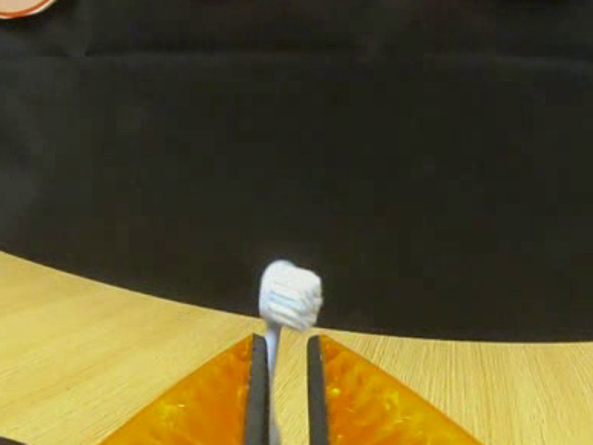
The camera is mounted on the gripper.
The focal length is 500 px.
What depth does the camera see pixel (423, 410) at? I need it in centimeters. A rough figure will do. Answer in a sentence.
Pixel (423, 410) sits about 11 cm away.

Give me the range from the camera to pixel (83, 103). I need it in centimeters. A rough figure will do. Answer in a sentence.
That's 54 cm.

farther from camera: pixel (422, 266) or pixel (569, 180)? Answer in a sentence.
Pixel (422, 266) is farther.

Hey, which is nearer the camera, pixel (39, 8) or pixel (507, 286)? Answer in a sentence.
It looks like pixel (507, 286) is nearer.

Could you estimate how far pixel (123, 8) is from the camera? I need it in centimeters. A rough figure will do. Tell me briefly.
Roughly 48 cm.

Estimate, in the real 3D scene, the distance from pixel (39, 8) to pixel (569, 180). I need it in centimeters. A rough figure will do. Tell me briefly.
Looks like 65 cm.

